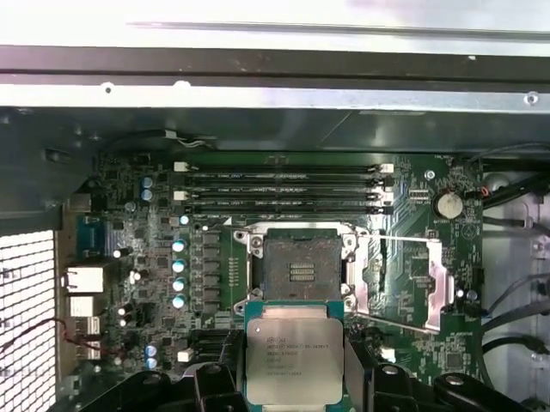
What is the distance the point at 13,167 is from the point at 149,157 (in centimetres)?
11.3

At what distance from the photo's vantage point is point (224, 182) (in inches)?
10.07

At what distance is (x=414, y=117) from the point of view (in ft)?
0.523

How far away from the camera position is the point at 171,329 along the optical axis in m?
0.257

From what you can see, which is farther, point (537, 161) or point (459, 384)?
point (537, 161)

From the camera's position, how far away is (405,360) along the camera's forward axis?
10.47 inches

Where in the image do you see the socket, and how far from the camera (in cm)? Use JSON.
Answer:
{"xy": [301, 270], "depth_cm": 25.9}

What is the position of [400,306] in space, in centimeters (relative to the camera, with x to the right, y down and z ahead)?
(9.9, 7.5, 26.5)

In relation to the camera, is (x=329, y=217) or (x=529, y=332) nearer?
(x=329, y=217)

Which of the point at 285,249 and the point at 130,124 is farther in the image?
the point at 285,249

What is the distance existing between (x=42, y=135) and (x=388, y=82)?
0.504ft

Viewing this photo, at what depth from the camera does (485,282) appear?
0.925 ft

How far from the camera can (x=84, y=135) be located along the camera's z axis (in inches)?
7.52

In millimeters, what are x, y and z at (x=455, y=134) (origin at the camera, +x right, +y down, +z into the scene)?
(106, -45, 198)

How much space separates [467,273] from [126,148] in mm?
275

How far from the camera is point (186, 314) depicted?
25.8 cm

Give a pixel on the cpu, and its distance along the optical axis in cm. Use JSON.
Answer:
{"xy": [294, 361], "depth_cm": 15.0}

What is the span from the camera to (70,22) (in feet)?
0.876

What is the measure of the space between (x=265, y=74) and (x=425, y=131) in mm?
123
